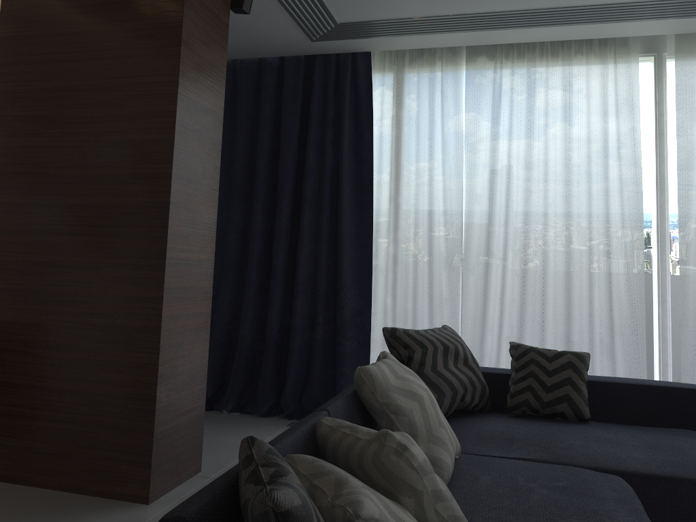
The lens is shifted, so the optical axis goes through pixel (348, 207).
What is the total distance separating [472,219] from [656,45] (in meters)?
1.63

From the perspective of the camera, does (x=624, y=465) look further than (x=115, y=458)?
No

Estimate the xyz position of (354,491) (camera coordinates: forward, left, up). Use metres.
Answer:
(1.13, -0.01, -0.53)

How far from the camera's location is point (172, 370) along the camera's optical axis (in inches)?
107

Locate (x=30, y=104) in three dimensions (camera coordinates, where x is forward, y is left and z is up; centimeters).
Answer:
(293, 154, 50)

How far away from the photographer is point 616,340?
368 centimetres

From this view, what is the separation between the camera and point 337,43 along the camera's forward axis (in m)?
4.08

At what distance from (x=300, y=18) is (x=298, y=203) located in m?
1.30

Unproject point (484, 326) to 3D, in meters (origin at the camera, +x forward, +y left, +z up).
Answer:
(3.86, -0.88, -0.77)

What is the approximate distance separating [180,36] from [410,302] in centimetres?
227

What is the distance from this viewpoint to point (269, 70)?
440cm

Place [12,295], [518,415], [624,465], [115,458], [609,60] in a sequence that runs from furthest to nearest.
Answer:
[609,60], [518,415], [12,295], [115,458], [624,465]

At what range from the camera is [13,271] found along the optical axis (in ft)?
9.32

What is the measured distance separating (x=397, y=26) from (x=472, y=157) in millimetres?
1000

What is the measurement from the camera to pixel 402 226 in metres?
4.11

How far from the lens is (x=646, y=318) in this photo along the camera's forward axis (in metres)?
3.77

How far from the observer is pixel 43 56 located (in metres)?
2.94

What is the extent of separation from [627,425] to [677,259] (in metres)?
1.34

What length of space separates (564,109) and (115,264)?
287cm

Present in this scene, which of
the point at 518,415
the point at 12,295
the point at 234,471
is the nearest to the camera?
the point at 234,471

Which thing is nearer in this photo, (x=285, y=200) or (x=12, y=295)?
(x=12, y=295)

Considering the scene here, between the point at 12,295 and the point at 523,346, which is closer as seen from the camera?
the point at 12,295

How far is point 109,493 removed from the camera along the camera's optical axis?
2587 millimetres
